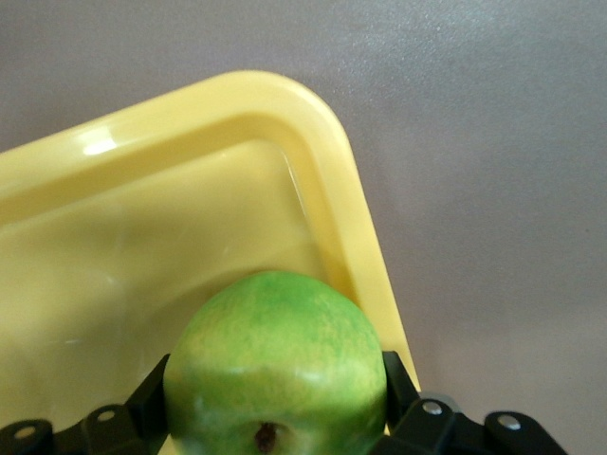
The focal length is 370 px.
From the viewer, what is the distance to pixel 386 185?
17.0cm

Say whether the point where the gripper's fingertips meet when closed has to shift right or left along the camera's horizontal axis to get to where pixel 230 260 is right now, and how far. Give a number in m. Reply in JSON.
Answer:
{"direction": "left", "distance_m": 0.023}

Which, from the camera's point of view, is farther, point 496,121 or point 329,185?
point 496,121

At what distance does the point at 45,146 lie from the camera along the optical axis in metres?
0.126

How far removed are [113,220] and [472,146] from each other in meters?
0.165

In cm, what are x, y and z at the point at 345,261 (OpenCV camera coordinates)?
(1.6, 1.3, 14.5)

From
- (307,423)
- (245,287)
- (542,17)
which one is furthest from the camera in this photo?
(542,17)

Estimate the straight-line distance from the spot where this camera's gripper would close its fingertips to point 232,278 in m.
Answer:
0.044

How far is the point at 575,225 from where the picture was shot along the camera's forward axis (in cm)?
17.9

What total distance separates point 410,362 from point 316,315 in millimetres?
62

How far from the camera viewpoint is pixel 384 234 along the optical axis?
0.176m

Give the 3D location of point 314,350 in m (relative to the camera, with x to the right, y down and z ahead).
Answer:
(0.003, 0.037, 0.111)

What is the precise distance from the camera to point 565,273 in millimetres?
186

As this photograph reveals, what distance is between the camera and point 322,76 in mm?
156

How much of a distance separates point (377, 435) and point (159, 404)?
74mm

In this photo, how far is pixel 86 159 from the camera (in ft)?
0.424

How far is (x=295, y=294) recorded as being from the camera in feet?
0.415

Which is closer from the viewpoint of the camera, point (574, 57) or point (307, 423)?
point (307, 423)

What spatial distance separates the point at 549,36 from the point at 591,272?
0.117 metres

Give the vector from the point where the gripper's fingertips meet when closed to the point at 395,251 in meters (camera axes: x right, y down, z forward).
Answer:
(0.055, -0.049, 0.015)

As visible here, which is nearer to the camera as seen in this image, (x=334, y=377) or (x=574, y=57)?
(x=334, y=377)

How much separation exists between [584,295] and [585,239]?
31mm

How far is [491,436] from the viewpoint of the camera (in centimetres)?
9.5

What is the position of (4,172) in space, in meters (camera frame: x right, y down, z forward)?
(-0.106, -0.020, 0.127)

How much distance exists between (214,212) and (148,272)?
0.042m

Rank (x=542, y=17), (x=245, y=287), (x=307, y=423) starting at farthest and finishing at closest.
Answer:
(x=542, y=17) → (x=245, y=287) → (x=307, y=423)

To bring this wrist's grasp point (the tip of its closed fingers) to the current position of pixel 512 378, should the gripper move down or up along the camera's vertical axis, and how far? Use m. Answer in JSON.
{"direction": "down", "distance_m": 0.024}
